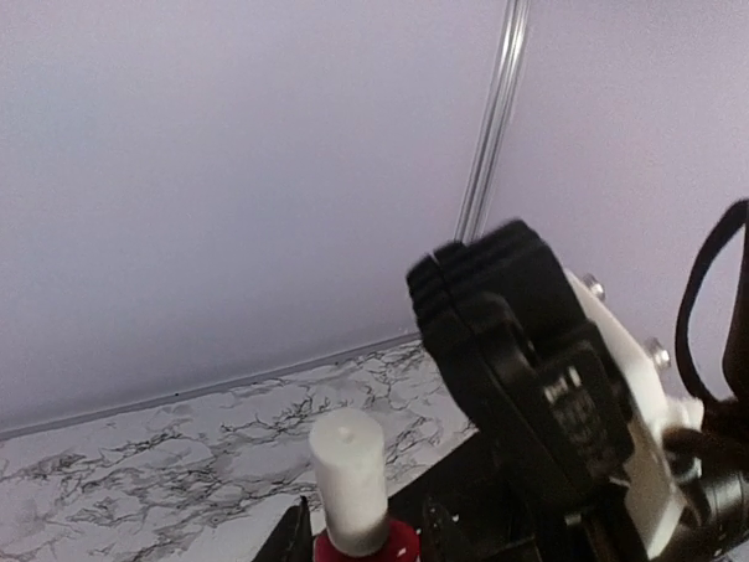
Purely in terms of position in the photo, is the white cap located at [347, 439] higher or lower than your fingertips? In the photo, the white cap located at [347, 439] appears higher than the fingertips.
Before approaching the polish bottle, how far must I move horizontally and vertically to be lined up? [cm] That's 0.0 centimeters right and 1.3 centimeters down.
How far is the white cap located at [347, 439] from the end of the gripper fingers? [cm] Distance is 2.9 centimeters.
